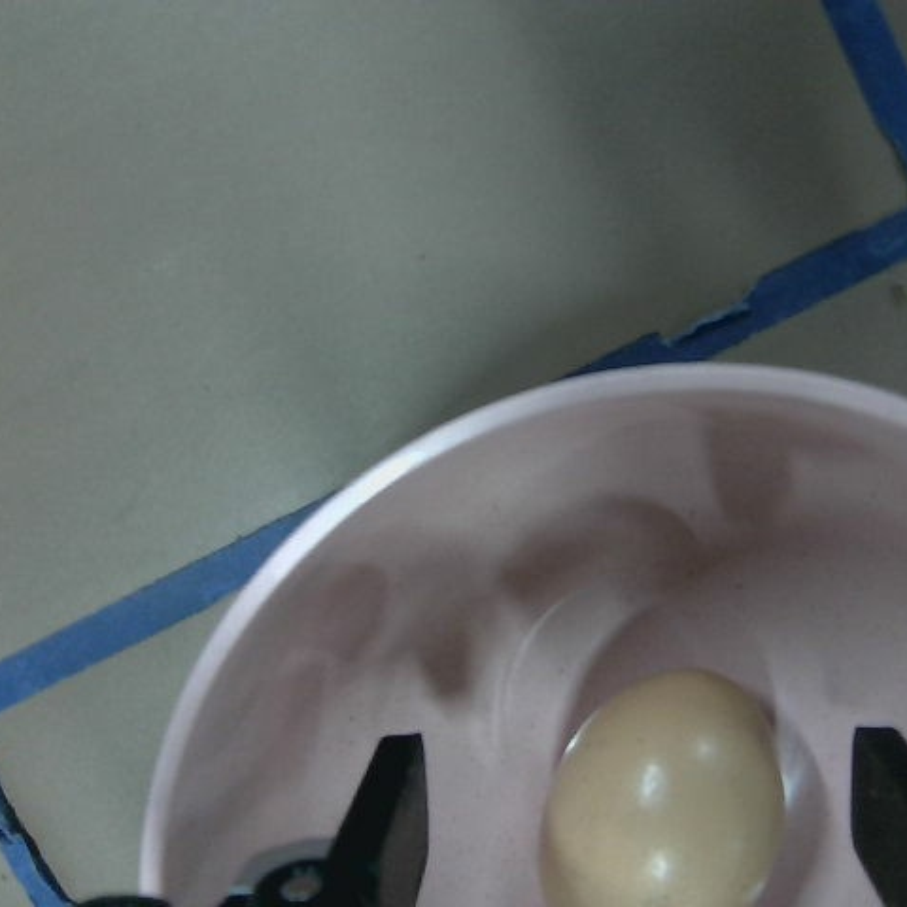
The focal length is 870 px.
1. Please tell me how far I should go up or down in the gripper's frame to center on the egg at pixel (664, 811).
Down 0.4 centimetres.
2. Measure the sideways offset of the egg at pixel (664, 811) from the jaws.
Right 0.5 centimetres.
